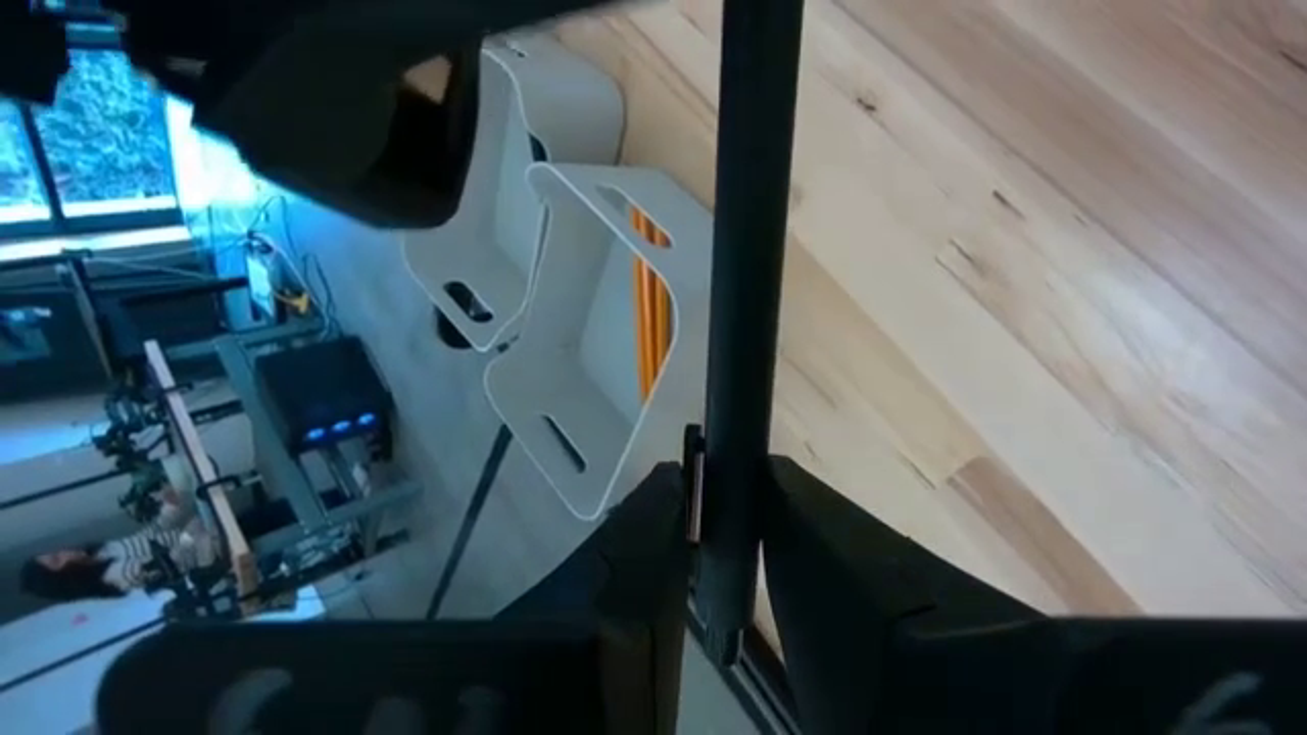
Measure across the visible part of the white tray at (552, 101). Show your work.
Real size ≈ 20.6 cm
Edge pixels: (456, 327), (569, 54)
Size in pixels = √((569 − 456)² + (327 − 54)²) = 295 px
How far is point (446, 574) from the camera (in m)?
3.362
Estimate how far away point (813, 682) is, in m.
0.078
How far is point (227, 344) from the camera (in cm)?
320.9
